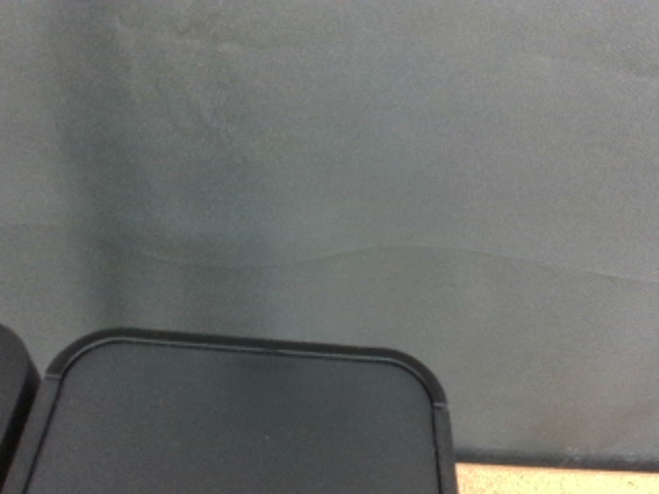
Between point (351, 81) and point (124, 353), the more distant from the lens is point (351, 81).
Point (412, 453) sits 18.1 centimeters from the camera.
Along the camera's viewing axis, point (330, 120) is 31.1 centimeters out.
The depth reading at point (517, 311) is 42.0 centimeters.
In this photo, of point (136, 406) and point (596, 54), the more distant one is point (596, 54).
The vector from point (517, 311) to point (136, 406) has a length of 29.8 centimeters.
